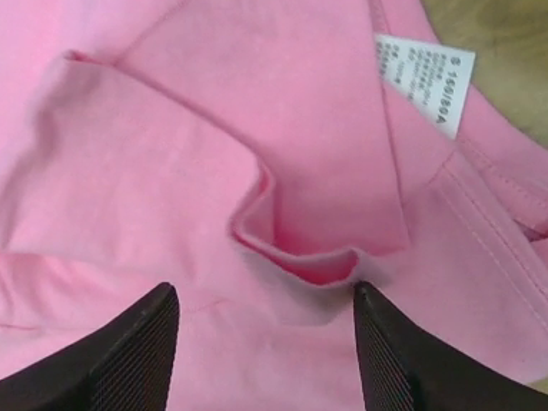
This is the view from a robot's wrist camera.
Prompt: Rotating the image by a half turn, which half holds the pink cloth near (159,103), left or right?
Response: right

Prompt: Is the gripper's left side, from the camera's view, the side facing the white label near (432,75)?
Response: no

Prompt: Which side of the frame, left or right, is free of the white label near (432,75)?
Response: left

